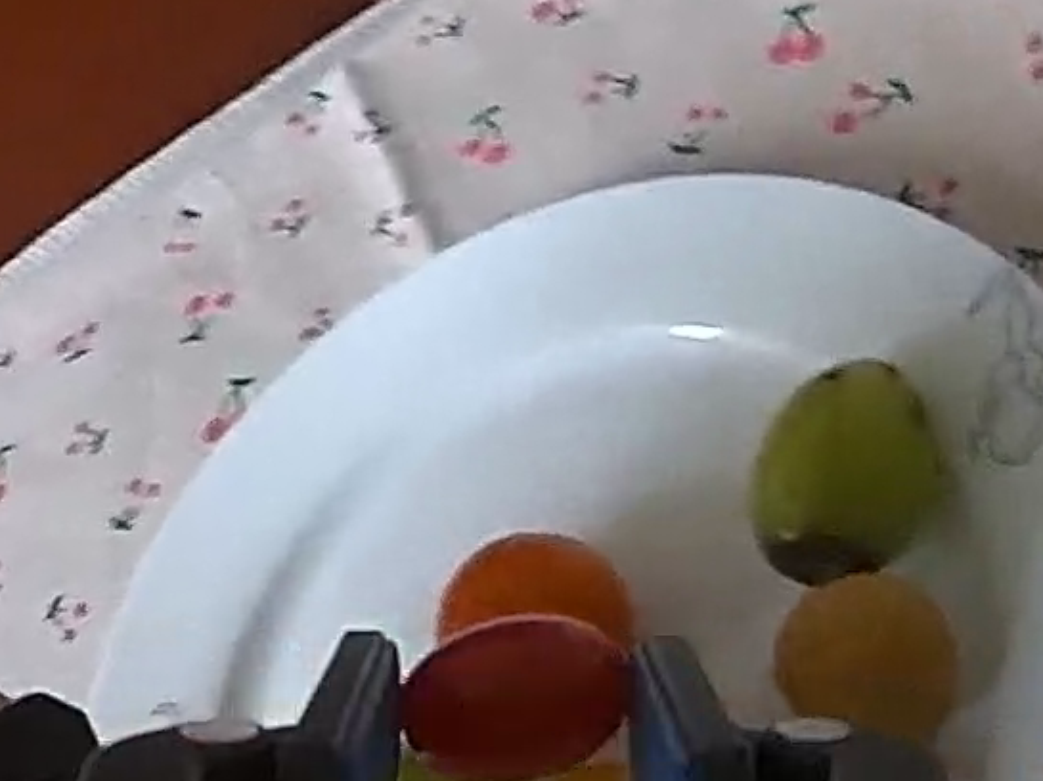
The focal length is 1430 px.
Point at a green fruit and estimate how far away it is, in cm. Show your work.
Location: (848, 485)
Endpoints: (750, 520), (930, 430)
Apparent size = √((930 - 750)² + (520 - 430)²) = 201 px
Physical size ≈ 3.1 cm
Distance = focal length × physical size / apparent size = 1430 × 3.1 / 201 = 22.1 cm
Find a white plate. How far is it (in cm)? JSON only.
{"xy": [594, 364], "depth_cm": 27.3}
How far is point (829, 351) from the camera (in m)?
0.24
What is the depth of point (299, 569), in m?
0.28
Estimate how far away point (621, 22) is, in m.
0.34
